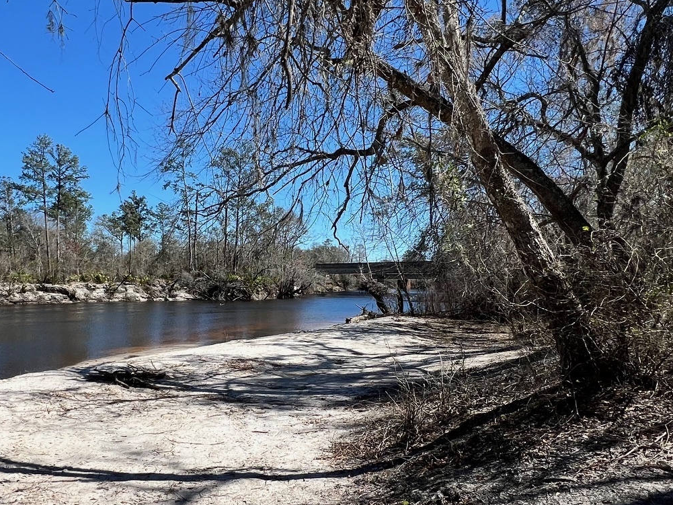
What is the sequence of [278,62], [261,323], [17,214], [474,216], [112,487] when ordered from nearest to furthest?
1. [278,62]
2. [112,487]
3. [474,216]
4. [261,323]
5. [17,214]

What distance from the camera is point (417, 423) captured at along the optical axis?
14.6 ft

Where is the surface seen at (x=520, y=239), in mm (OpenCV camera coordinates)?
(1186, -55, 3968)

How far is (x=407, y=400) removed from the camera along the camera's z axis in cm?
465

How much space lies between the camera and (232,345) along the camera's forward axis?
11.2 m

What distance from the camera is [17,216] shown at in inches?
1836

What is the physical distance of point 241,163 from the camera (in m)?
3.93

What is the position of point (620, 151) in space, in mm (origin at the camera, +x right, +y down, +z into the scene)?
(2662, -924, 5992)

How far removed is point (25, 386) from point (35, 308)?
94.9 ft

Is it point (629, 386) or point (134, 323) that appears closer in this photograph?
point (629, 386)

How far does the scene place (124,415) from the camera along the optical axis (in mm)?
5530

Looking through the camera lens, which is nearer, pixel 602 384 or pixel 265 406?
pixel 602 384

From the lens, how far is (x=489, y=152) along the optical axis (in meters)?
3.86

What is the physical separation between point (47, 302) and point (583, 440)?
39.3 meters

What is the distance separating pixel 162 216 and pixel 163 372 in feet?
11.6

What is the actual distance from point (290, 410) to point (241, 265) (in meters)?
1.88

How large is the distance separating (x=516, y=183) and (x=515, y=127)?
7.63 ft

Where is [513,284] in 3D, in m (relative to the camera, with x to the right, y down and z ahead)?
(1.41, 0.32, 4.85)

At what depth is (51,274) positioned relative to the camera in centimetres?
4077

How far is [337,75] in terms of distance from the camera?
9.91ft

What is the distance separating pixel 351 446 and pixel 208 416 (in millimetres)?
1905

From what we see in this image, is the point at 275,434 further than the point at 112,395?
No

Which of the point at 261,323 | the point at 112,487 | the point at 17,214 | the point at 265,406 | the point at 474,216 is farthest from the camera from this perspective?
the point at 17,214
